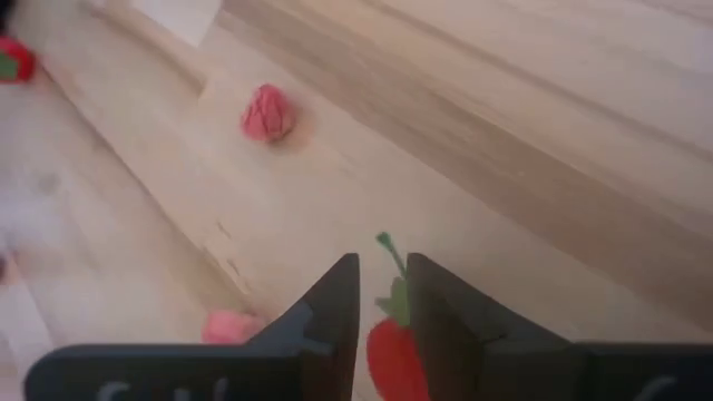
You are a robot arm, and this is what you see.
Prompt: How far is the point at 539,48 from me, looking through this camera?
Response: 14.2 centimeters

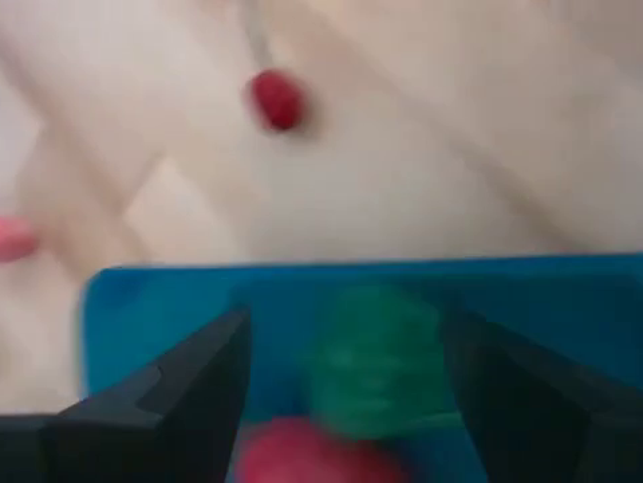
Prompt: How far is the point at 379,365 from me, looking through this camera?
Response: 12.5 centimeters

